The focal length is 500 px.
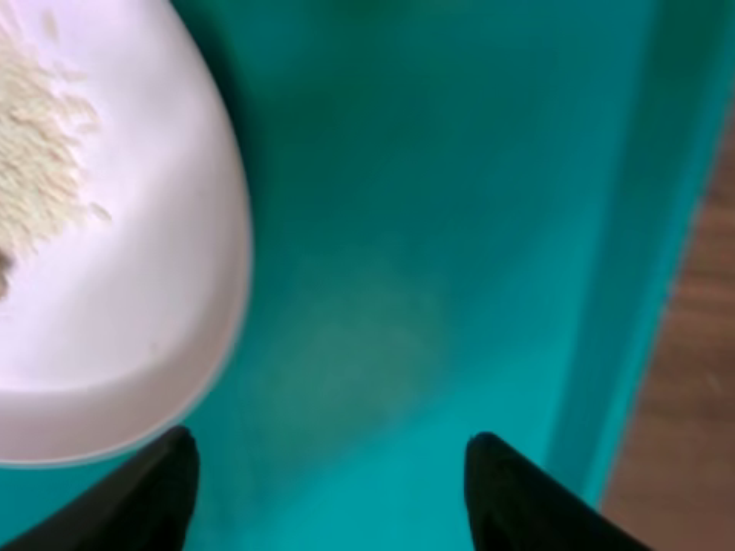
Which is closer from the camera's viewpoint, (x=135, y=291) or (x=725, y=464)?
(x=135, y=291)

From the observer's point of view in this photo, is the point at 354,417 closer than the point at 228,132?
No

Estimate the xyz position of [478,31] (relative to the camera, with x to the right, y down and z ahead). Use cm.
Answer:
(2.8, -6.2, 12.9)

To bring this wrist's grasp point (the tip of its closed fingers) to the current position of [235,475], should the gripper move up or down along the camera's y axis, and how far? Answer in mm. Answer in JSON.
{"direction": "down", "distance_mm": 46}

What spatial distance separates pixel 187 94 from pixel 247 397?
10.6cm

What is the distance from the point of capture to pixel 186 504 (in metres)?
0.09

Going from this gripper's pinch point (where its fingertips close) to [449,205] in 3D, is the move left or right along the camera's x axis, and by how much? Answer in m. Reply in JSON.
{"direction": "right", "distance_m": 0.031}

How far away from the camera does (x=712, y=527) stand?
20.9 cm

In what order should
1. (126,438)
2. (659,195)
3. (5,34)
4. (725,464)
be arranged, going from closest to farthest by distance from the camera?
(5,34) → (659,195) → (126,438) → (725,464)

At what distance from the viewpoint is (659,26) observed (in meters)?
0.13

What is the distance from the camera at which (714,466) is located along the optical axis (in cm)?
19.5

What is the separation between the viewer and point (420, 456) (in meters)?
0.19

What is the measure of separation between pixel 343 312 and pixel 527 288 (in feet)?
0.19

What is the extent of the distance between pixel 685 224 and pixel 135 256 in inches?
6.51

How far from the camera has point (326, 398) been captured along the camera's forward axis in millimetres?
179

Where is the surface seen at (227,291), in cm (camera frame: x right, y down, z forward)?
(-4.3, 0.5, 14.8)

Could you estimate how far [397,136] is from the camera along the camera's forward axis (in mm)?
140

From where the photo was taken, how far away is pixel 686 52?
131 millimetres

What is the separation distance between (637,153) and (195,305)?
0.443 feet

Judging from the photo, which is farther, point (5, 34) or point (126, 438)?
point (126, 438)

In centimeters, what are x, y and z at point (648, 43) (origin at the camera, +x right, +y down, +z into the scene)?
(7.0, -5.8, 12.9)

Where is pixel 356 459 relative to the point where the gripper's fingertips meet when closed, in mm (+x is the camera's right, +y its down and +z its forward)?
(3, 37, 97)

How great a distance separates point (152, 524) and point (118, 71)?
0.362ft

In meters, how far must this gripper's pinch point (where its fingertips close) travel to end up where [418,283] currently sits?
0.08

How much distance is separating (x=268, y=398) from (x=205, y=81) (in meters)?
0.11

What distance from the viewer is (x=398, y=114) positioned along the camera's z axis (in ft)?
0.45

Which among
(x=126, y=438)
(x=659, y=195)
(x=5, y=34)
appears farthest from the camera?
(x=126, y=438)
